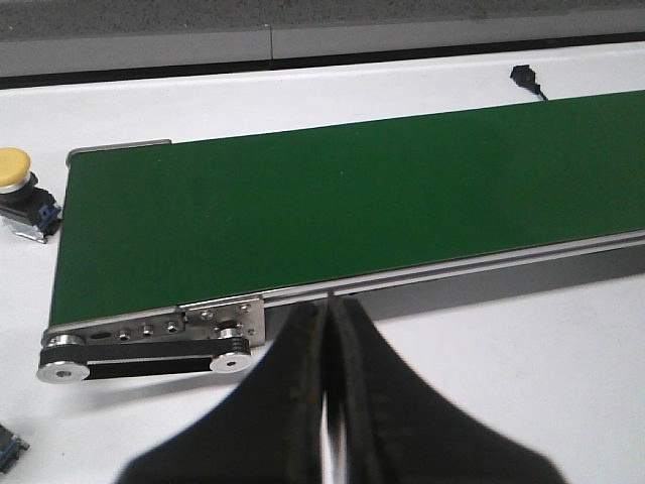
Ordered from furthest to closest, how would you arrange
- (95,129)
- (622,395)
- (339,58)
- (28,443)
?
(339,58) → (95,129) → (622,395) → (28,443)

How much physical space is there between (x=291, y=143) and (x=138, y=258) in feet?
0.50

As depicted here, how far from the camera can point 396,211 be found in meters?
0.37

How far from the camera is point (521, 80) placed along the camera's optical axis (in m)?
0.58

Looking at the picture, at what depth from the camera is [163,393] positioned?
34.6cm

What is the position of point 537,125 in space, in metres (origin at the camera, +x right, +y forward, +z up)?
(0.187, 0.433, 0.082)

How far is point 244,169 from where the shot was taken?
38.7cm

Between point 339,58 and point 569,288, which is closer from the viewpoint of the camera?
point 569,288

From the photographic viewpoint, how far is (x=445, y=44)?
2.011 feet

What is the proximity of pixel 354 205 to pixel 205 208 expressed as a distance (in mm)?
110

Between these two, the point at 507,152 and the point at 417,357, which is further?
the point at 507,152

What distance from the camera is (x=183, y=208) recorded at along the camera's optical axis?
0.36 m

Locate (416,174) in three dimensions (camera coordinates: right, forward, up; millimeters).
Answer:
(74, 391, 35)

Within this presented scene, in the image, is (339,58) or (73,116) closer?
(73,116)

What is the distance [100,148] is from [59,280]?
0.395 ft

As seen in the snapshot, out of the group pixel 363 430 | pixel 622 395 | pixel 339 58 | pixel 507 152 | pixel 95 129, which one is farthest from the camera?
pixel 339 58

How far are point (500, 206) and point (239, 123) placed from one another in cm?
28.2

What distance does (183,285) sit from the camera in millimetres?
320

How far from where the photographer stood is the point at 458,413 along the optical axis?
71 millimetres

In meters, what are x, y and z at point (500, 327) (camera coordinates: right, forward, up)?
(0.138, 0.388, -0.084)

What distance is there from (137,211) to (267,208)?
0.09 meters

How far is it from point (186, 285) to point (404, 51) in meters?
0.42

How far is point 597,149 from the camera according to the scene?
1.367 ft
